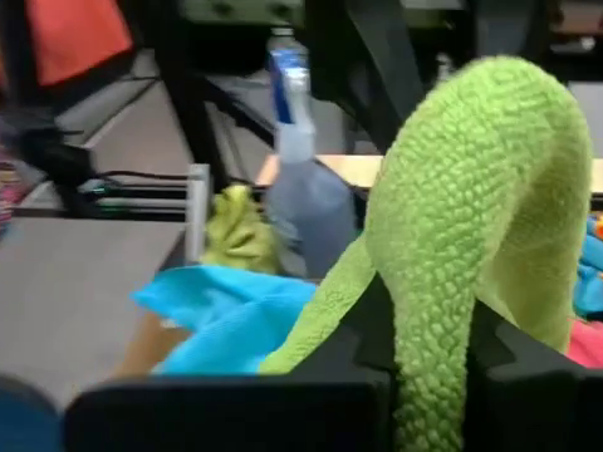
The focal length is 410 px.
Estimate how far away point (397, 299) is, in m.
0.07
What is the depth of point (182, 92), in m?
0.48
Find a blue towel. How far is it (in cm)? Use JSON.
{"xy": [196, 301], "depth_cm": 40.8}
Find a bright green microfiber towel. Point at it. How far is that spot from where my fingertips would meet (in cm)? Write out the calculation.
Where the fingertips would meet: pixel (402, 293), depth ≈ 10.9 cm
Bright green microfiber towel: pixel (479, 201), depth ≈ 7.1 cm
Forward = object depth - fingertip depth = 7.1 - 10.9 = -3.8 cm
Right of the fingertips ≈ 1.0 cm
Down from the fingertips ≈ -2.2 cm
Total distance = √(forward² + right² + down²) = √((-3.8)² + 1.0² + (-2.2)²) = 4.5 cm
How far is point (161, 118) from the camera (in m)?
2.65
